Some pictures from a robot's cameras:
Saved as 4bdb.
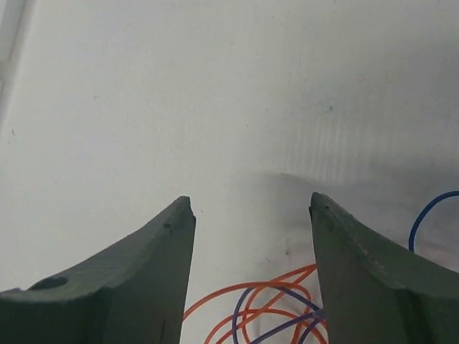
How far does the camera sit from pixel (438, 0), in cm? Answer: About 14.4 centimetres
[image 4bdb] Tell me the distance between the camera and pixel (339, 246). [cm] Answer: About 10.0 centimetres
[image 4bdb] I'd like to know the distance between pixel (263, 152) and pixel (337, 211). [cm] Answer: About 8.0 centimetres
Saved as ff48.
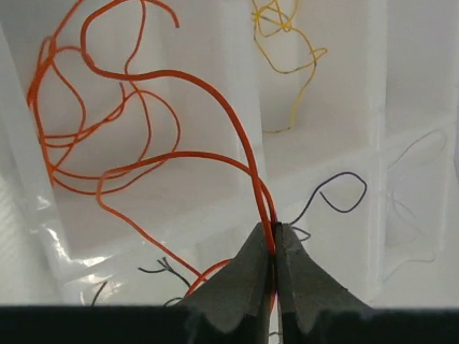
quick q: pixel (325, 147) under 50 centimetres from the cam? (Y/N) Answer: Y
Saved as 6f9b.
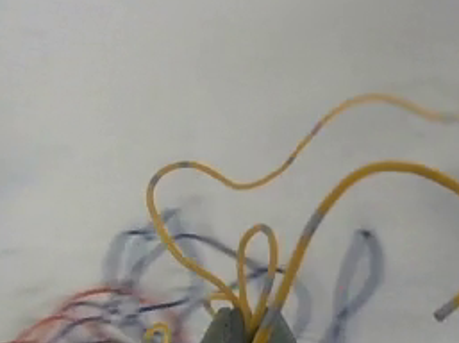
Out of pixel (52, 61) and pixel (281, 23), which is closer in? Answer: Pixel (281, 23)
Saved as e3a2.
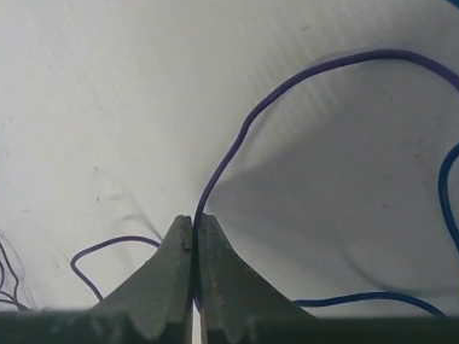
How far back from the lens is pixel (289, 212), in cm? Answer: About 13.3 centimetres
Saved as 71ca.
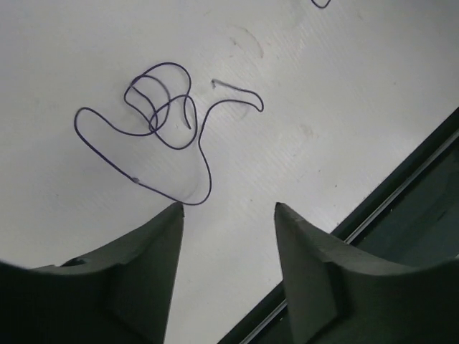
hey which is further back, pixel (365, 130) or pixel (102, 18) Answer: Pixel (365, 130)
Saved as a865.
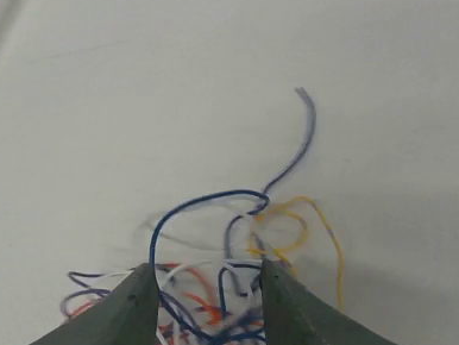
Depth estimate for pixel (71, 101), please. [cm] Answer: About 33.4 centimetres
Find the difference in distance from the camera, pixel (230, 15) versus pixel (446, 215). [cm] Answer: About 9.6 centimetres
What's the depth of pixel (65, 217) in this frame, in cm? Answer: About 30.5 centimetres
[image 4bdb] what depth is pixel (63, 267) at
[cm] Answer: About 32.2 centimetres
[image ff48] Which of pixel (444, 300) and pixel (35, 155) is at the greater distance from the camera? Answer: Pixel (444, 300)
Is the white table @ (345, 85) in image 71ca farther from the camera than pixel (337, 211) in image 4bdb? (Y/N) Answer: Y
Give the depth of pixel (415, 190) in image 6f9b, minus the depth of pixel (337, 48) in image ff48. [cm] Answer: -6.4 centimetres
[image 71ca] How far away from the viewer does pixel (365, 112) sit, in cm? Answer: About 31.8 centimetres
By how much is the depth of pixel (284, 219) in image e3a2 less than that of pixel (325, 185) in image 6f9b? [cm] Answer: 13.7 centimetres
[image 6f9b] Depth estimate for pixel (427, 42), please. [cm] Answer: About 25.1 centimetres
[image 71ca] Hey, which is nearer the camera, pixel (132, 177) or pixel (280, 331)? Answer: Pixel (132, 177)
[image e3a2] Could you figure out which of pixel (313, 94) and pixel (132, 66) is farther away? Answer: Pixel (132, 66)
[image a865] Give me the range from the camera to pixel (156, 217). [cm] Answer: About 27.1 centimetres
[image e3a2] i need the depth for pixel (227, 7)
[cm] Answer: About 11.7 centimetres
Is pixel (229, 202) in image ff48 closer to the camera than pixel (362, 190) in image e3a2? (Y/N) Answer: N
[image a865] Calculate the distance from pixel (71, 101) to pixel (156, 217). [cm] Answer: About 12.0 centimetres
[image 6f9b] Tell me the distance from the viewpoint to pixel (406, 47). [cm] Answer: About 25.5 centimetres
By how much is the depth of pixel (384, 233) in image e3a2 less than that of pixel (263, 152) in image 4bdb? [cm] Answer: 8.1 centimetres
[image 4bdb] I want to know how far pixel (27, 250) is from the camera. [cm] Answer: About 36.0 centimetres
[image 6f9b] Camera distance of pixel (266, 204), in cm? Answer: About 28.4 centimetres
